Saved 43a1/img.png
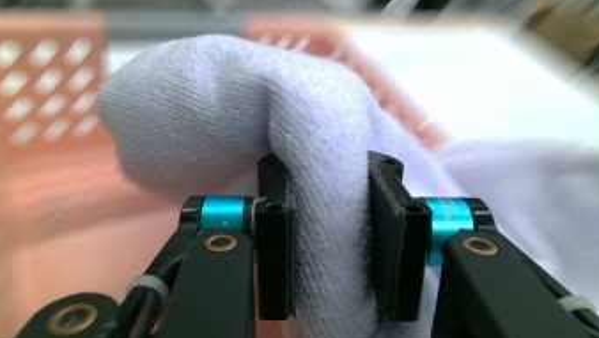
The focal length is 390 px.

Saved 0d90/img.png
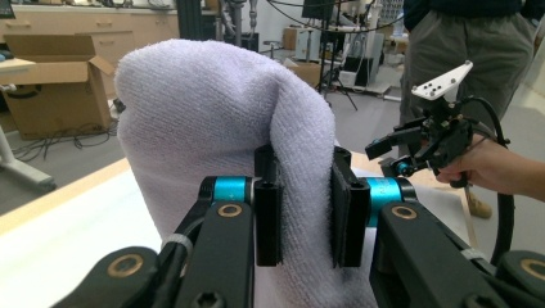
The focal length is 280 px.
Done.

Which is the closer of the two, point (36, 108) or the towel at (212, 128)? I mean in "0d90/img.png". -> the towel at (212, 128)
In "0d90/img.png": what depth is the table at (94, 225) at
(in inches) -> ~13.8 inches
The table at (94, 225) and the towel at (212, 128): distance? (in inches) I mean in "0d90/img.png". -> ~13.4 inches
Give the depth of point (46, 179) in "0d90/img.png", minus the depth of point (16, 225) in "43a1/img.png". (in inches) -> 47.9 inches
